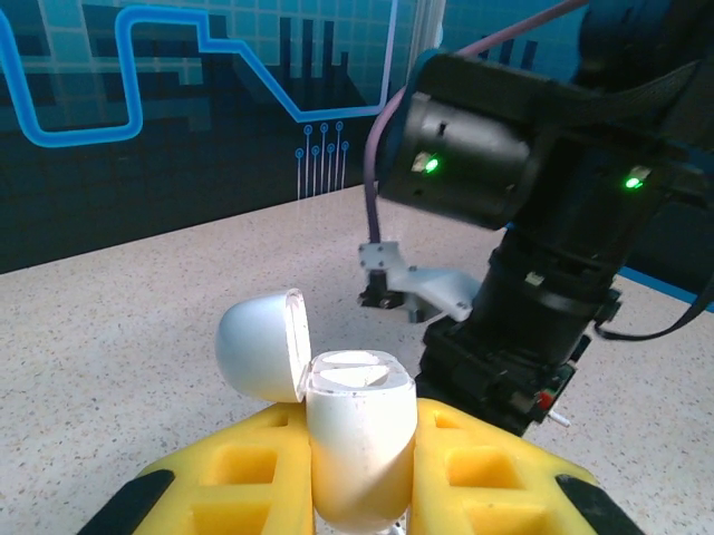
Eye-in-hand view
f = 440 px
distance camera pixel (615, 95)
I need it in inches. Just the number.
6.2

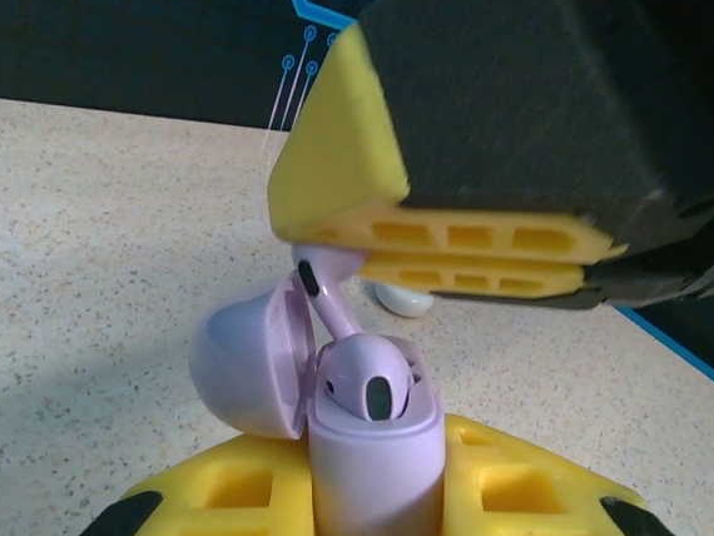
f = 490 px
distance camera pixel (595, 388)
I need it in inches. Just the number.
15.9

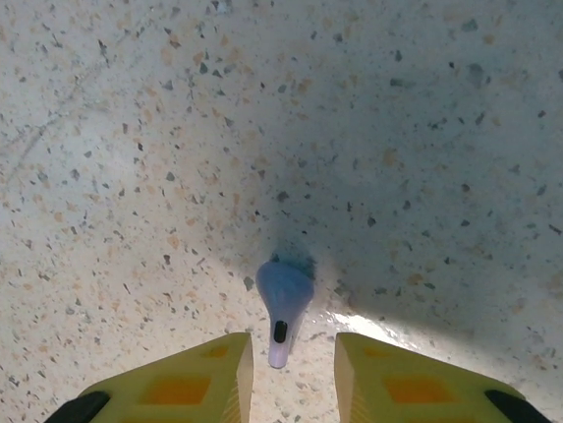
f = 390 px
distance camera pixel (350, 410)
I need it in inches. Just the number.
2.9

